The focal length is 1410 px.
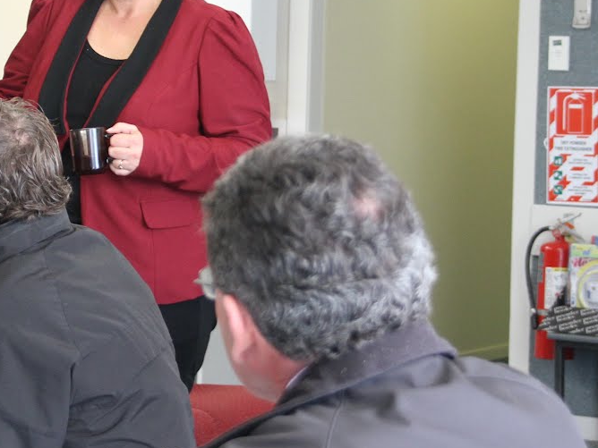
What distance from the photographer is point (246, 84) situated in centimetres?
283

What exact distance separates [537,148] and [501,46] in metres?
1.66

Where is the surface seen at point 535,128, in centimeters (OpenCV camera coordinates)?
(95, -39, 568)

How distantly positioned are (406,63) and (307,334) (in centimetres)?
564

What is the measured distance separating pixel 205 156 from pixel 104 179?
0.68ft

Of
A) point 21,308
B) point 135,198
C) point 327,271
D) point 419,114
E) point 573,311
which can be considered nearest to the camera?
point 327,271

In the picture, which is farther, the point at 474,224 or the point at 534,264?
the point at 474,224

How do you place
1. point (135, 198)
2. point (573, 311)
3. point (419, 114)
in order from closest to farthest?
point (135, 198) → point (573, 311) → point (419, 114)

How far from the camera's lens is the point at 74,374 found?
185 cm

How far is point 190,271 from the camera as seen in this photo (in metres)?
2.74

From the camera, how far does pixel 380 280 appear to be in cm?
112

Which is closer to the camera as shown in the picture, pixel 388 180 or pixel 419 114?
pixel 388 180

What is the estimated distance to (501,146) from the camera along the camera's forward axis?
23.6ft

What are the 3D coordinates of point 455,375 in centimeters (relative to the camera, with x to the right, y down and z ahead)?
(12, 12, 113)

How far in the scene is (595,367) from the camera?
5.72 metres

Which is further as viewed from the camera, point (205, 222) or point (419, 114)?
point (419, 114)

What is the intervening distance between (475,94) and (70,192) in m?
5.23

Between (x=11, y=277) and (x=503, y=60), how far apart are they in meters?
5.63

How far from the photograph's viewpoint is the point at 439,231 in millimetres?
6781

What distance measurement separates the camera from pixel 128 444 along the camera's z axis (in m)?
1.92

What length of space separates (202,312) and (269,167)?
65.7 inches

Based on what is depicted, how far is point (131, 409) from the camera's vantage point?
1.92 m

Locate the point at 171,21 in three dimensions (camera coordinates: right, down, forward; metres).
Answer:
(-0.25, -0.40, 2.77)
